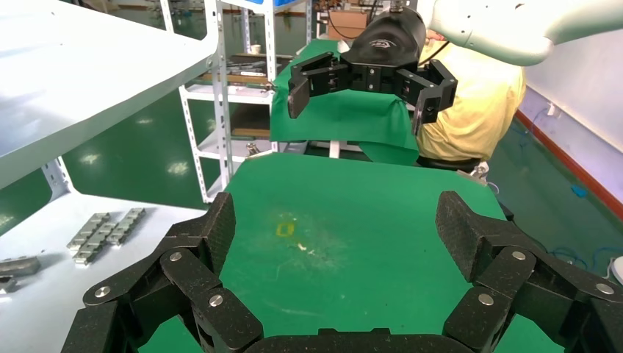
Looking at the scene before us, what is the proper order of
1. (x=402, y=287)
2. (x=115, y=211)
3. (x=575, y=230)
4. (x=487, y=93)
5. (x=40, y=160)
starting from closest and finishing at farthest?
(x=40, y=160)
(x=402, y=287)
(x=115, y=211)
(x=487, y=93)
(x=575, y=230)

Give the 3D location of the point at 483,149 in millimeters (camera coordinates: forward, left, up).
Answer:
(1356, -731, 131)

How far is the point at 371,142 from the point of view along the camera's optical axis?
1.402 meters

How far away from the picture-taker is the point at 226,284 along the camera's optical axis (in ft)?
1.570

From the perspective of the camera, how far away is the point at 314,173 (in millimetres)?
747

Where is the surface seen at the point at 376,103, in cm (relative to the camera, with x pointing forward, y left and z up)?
(129.1, -25.9, 31.1)

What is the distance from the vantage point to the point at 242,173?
72.7 cm

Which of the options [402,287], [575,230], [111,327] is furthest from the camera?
[575,230]

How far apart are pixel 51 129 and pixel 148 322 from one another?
0.272m

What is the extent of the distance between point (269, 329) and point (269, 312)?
24 millimetres

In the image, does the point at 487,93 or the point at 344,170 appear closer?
the point at 344,170

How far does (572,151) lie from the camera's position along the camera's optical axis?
8.296 ft

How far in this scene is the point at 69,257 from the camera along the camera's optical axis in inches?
24.92

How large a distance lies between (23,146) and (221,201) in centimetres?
22.2

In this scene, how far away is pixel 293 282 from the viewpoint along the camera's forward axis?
0.488 m

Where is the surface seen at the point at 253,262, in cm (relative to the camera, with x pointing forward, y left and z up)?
(51.8, 9.5, -13.2)

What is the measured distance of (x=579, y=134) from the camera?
248.3 cm

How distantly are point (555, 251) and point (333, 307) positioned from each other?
190.5 centimetres

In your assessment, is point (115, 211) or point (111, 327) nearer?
point (111, 327)

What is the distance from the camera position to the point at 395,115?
4.245ft

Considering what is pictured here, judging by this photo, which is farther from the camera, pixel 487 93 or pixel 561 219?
pixel 561 219

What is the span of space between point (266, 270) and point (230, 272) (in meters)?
0.055

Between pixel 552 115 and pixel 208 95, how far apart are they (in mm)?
2908
